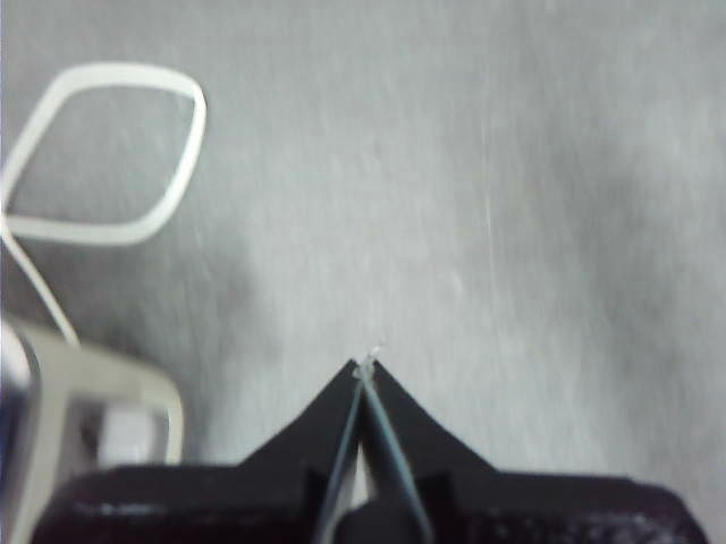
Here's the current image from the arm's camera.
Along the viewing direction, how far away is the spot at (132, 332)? 41.6cm.
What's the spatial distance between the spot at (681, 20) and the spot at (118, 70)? 53.1cm.
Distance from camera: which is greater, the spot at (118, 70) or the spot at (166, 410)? The spot at (118, 70).
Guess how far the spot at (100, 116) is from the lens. 48.8cm.
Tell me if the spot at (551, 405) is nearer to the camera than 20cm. No.
